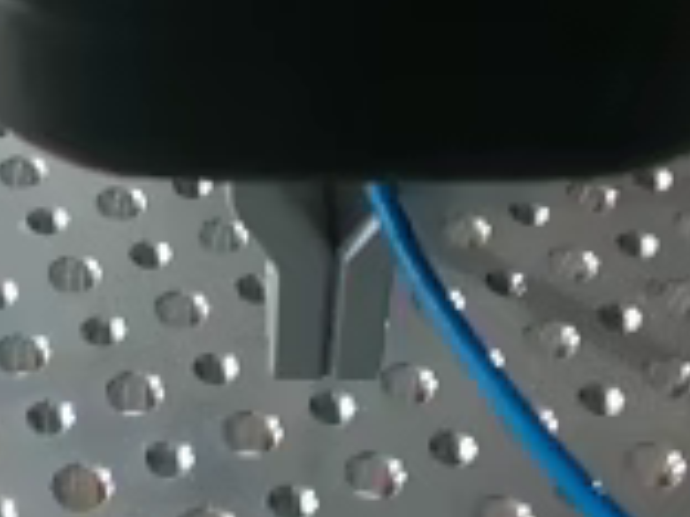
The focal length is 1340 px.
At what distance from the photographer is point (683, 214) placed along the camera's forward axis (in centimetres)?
26.1

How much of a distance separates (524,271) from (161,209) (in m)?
0.07

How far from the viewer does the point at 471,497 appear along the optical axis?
207mm

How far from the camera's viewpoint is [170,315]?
0.747 ft

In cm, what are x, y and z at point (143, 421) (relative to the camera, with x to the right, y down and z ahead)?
(-3.2, 2.6, 20.8)

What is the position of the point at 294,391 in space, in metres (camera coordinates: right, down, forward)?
(-0.008, 0.022, 0.217)

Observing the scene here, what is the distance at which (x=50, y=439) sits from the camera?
20.3cm

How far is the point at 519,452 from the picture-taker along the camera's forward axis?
21.5cm

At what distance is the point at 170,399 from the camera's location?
21.2 cm

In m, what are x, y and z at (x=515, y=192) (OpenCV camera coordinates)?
(0.032, -0.013, 0.258)

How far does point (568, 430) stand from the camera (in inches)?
8.63

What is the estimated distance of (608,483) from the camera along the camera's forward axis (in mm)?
213

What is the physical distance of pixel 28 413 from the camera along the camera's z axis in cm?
20.7
